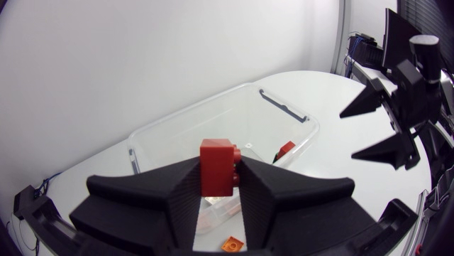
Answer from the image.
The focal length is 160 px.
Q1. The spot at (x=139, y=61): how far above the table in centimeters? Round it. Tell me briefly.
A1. Its height is 23 centimeters.

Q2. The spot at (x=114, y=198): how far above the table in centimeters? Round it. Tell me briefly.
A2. Its height is 30 centimeters.

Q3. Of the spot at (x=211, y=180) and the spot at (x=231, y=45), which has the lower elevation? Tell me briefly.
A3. It's the spot at (x=231, y=45).

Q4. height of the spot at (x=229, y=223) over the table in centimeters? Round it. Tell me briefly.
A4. Its height is 0 centimeters.

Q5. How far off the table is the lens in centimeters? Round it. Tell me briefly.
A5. The camera is at 34 centimeters.

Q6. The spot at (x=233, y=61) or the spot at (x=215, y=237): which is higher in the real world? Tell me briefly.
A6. It's the spot at (x=233, y=61).

